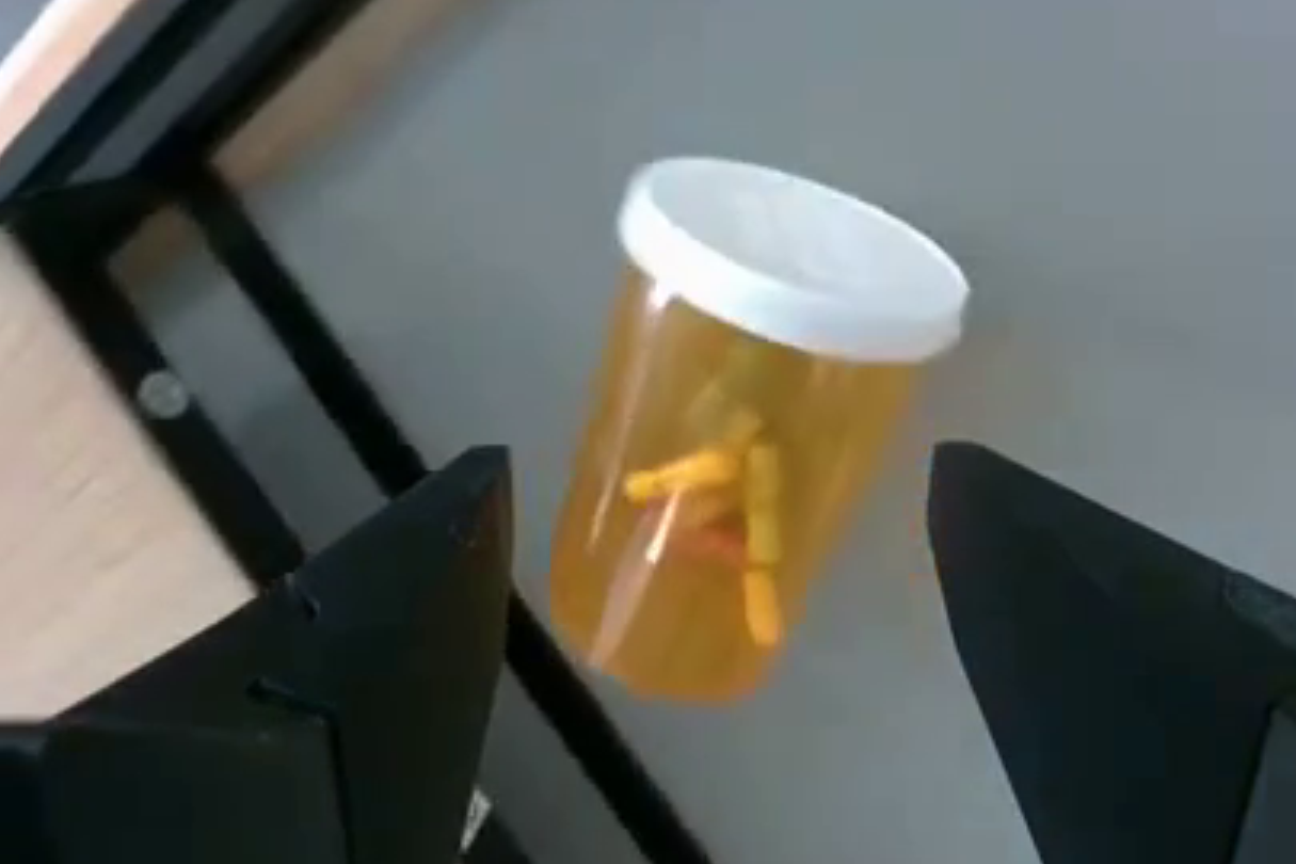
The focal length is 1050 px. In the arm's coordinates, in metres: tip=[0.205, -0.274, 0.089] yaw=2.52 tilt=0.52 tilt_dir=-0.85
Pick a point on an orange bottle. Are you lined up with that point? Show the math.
Orange bottle: at (744, 433)
Where the gripper would land: (810, 448)
Offset right in the picture ≈ -0.007 m
Offset up in the picture ≈ 0.003 m
Picture right, in the arm's axes = (cos(yaw), sin(yaw)) = (cos(2.52), sin(2.52)) = (-0.813, 0.582)
Picture up, in the arm's axes = (-sin(yaw), cos(yaw)) = (-0.582, -0.813)
Move = offset right · picture right + offset up · picture up = -0.007 · (-0.813, 0.582) + 0.003 · (-0.582, -0.813) = (0.004, -0.007) m
Goal = tip + move = (0.205, -0.274) + (0.004, -0.007) = (0.209, -0.281) m
Length of the move = √(0.004² + (-0.007)²) = 0.008 m
Lined up (within 0.02 m)? 0.008 < 0.02, so yes
